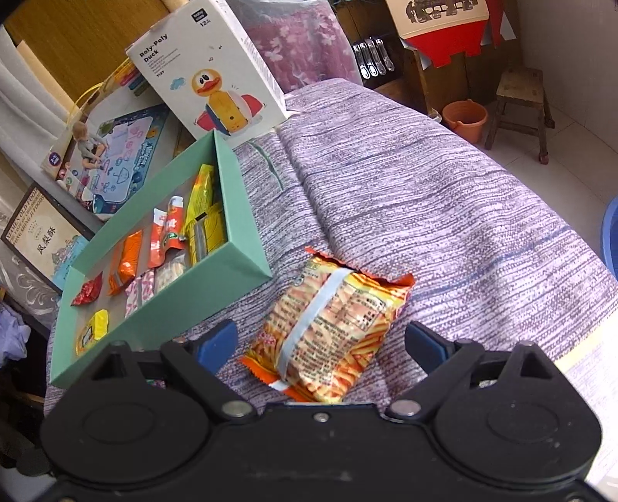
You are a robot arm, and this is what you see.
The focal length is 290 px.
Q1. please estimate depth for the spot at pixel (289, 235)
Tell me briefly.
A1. The depth of the spot at pixel (289, 235) is 25.2cm.

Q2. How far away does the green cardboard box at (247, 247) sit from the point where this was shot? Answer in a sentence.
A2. The green cardboard box at (247, 247) appears at a camera distance of 22.2cm.

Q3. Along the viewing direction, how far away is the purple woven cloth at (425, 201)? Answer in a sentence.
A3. The camera's distance to the purple woven cloth at (425, 201) comes out to 23.2cm.

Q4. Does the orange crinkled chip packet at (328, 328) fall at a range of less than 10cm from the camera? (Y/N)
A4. N.

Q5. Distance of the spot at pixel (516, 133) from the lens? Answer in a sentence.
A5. Along the camera's viewing axis, the spot at pixel (516, 133) is 79.4cm out.

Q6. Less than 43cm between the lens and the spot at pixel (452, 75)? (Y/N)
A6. N.

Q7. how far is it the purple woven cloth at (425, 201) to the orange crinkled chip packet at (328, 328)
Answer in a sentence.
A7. Taking depth into account, the purple woven cloth at (425, 201) and the orange crinkled chip packet at (328, 328) are 14.2cm apart.

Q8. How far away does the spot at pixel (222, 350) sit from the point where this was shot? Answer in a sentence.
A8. The spot at pixel (222, 350) has a depth from the camera of 11.1cm.

